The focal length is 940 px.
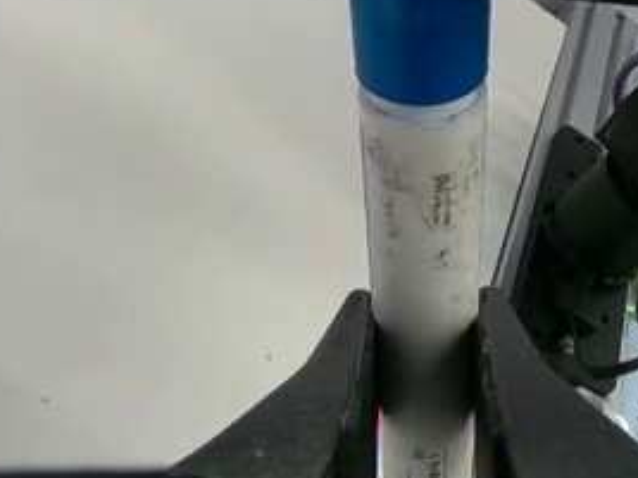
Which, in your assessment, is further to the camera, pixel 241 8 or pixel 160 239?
pixel 241 8

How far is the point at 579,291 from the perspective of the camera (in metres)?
0.518

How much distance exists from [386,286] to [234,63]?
413mm

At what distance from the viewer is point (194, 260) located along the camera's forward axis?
1.416ft

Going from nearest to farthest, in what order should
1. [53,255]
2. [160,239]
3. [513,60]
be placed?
[53,255]
[160,239]
[513,60]

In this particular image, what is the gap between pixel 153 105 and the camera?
0.473m

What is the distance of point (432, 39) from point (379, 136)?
1.5cm

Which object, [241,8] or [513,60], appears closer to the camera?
[241,8]

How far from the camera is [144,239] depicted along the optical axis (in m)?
0.426

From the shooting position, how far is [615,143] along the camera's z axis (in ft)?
1.537

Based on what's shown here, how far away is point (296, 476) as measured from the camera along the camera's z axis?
81 mm

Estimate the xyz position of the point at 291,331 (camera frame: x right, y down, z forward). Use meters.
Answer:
(-0.012, 0.042, 0.434)

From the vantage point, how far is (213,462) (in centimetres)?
8.5

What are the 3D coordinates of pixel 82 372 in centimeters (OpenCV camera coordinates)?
(-9.1, 5.1, 37.9)

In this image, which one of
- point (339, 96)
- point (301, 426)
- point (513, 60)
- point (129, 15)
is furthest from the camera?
point (513, 60)

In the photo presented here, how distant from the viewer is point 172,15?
0.517 m

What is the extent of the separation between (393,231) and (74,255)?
311 mm

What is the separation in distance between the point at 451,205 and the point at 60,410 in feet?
0.941

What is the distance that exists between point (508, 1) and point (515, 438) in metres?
0.658

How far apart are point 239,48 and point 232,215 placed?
0.118m

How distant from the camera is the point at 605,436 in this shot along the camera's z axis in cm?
8.8

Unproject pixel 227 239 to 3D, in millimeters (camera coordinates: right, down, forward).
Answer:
(-42, 0, 447)

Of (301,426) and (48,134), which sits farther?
(48,134)
